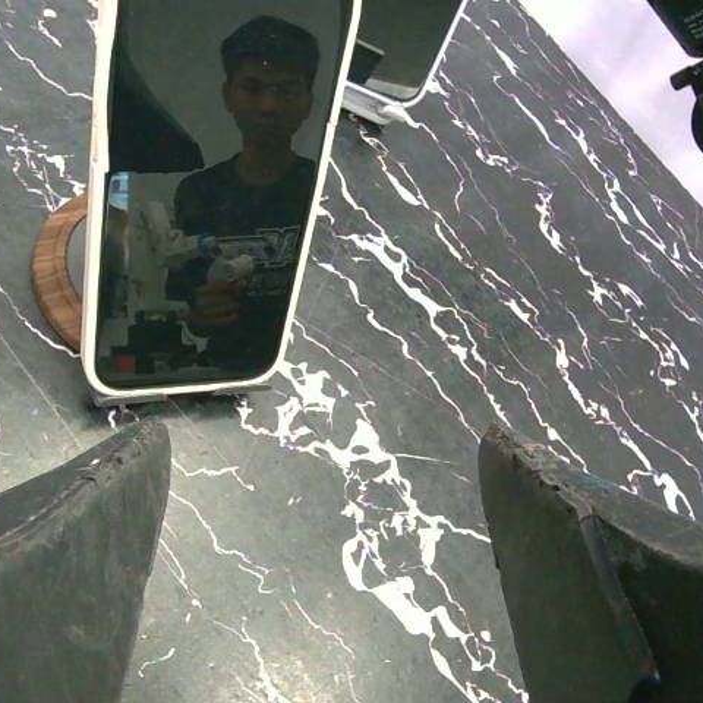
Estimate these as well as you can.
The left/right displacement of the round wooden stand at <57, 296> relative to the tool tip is ten centimetres left.
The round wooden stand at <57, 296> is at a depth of twenty-four centimetres.
